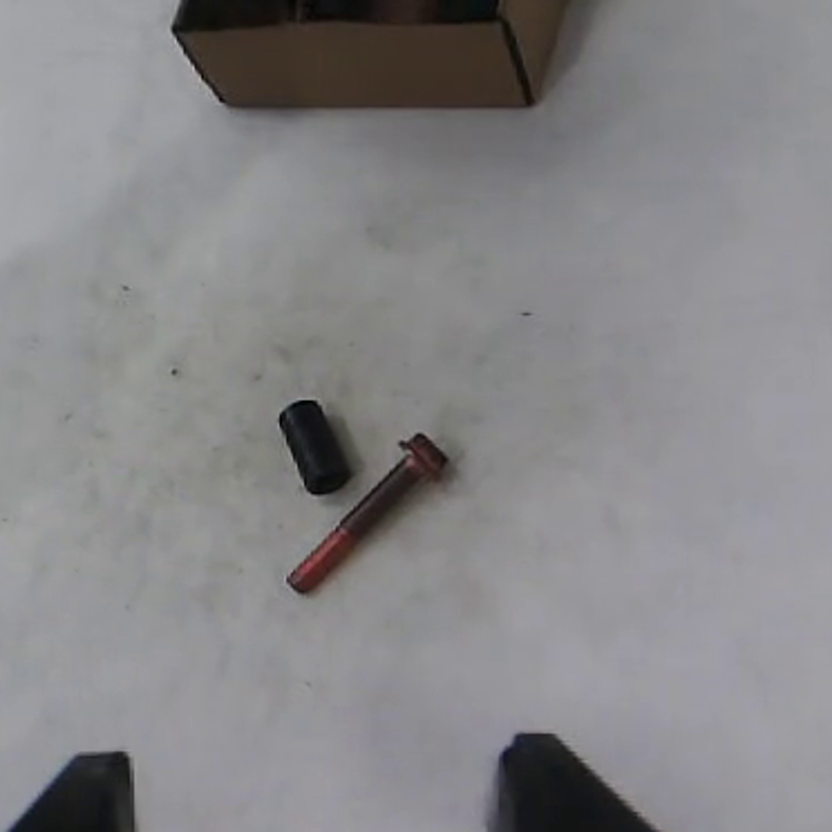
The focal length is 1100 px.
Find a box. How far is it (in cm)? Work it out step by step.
Position in the image: (361, 63)
Opposite edges: (184, 54), (553, 54)
Span in pixels = 553 - 184 = 369 px
True span ~ 15.7 cm
Depth = focal length * true span / span in pixels = 1100 * 15.7 / 369 = 46.8 cm
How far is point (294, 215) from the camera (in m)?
0.47
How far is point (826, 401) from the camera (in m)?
0.36
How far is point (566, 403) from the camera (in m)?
0.40
